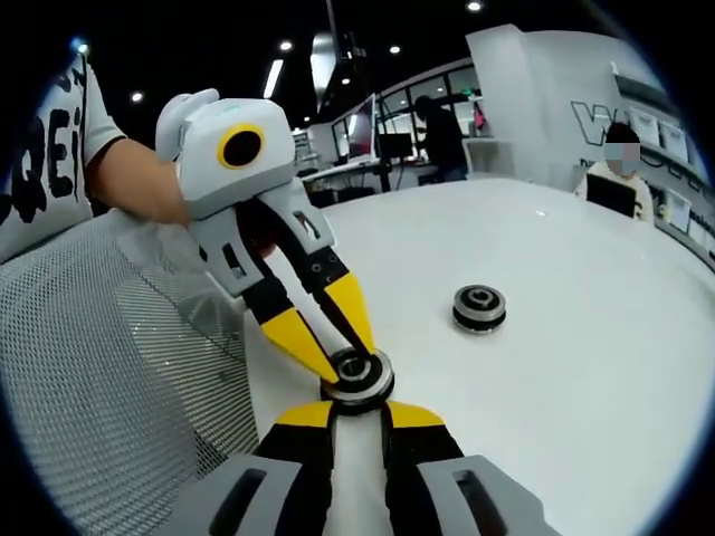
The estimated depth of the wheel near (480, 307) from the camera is sixteen centimetres.
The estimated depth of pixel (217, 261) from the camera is twelve centimetres.
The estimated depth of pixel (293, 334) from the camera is twelve centimetres.
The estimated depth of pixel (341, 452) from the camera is ten centimetres.
